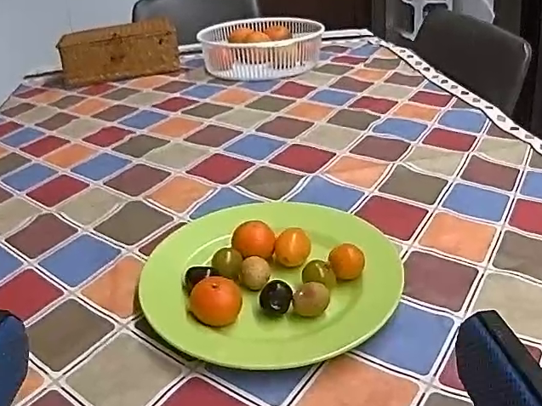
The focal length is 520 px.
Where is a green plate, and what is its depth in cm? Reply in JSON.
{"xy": [333, 337], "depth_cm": 36.1}
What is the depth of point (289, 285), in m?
0.44
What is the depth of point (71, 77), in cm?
106.2
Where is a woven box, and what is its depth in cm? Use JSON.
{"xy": [118, 49], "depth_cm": 105.9}
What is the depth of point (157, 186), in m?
0.63
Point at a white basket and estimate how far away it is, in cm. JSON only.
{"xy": [261, 48], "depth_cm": 98.3}
